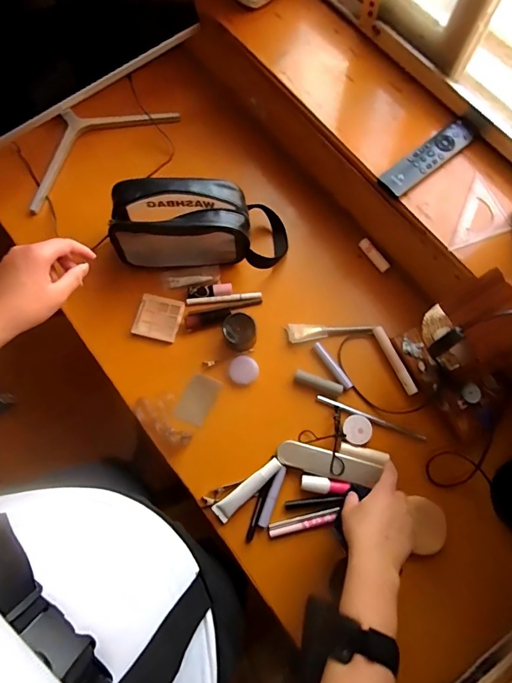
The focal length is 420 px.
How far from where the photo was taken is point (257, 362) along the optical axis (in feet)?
2.216

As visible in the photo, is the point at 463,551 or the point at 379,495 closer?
the point at 379,495

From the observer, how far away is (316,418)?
2.124 feet

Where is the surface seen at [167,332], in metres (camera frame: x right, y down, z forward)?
(-0.144, -0.015, 0.686)

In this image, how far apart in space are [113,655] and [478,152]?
758mm

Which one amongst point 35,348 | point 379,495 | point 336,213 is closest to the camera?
point 379,495

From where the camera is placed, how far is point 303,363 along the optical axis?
67.7 centimetres

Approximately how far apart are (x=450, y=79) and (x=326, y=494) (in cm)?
64.6

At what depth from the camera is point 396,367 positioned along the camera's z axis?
65.8cm

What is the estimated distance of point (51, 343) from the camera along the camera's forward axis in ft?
3.337

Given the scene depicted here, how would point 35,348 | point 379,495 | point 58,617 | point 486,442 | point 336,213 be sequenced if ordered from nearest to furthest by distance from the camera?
point 58,617
point 379,495
point 486,442
point 336,213
point 35,348

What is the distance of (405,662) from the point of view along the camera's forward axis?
56.8cm

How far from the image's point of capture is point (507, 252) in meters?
0.594

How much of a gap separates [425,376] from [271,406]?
0.238 meters

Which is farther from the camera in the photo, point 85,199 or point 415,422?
point 85,199

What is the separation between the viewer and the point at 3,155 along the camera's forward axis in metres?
0.754

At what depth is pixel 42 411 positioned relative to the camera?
1.027 m

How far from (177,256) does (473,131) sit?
493 millimetres

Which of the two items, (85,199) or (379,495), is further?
(85,199)

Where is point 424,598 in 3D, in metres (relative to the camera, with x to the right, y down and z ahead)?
(0.241, 0.369, 0.604)

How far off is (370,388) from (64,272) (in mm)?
463

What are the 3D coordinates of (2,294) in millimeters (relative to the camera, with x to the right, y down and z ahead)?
(-247, -46, 412)

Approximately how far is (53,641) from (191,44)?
2.826 feet
